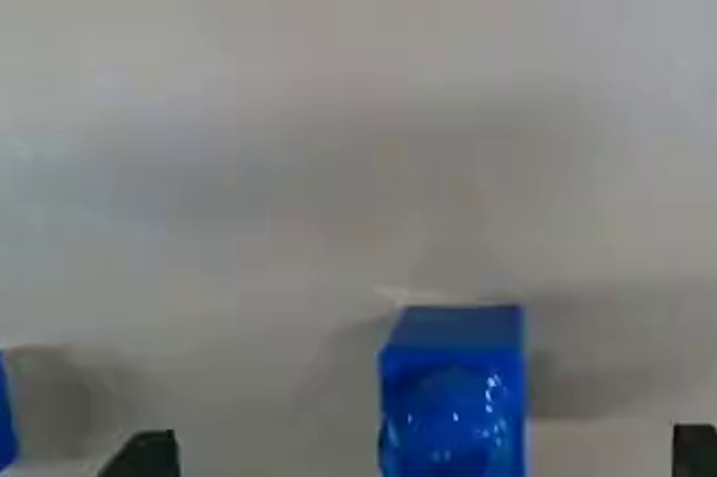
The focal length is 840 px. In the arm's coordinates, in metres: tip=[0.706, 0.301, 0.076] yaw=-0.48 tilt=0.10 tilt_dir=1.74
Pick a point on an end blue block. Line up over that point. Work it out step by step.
End blue block: pixel (452, 402)
Where the gripper would land: (446, 393)
Gap right in the picture ≈ 0.001 m
Gap up in the picture ≈ -0.002 m
Picture right, in the arm's axes = (cos(yaw), sin(yaw)) = (cos(-0.48), sin(-0.48)) = (0.887, -0.462)
Picture up, in the arm's axes = (-sin(yaw), cos(yaw)) = (0.462, 0.887)
Move = gap right × picture right + gap up × picture up = 0.001 × (0.887, -0.462) + (-0.002) × (0.462, 0.887) = (0.000, -0.002) m
New position = tip + move = (0.706, 0.301) + (0.000, -0.002) = (0.706, 0.299) m
Distance to move = √(0.000² + (-0.002)²) = 0.002 m
Lined up before the move (within 0.02 m)? 0.002 < 0.02, so yes
